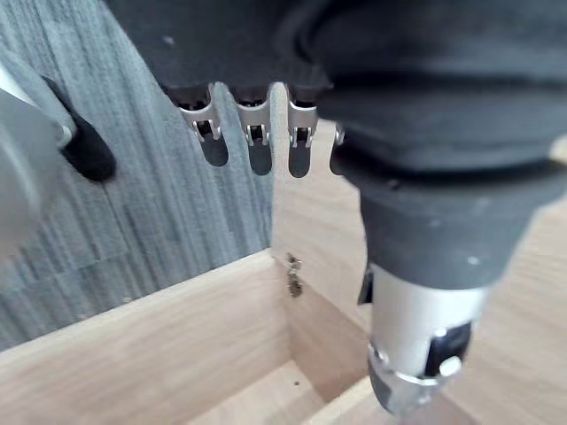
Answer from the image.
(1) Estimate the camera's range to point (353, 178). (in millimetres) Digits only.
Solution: 59
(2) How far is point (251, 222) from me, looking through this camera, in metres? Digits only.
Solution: 0.726
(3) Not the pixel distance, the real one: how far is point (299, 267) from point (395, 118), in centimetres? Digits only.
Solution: 58.4
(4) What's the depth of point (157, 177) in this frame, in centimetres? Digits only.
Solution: 58.4
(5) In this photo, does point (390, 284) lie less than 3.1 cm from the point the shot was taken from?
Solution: no
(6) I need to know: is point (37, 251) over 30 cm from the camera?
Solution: yes
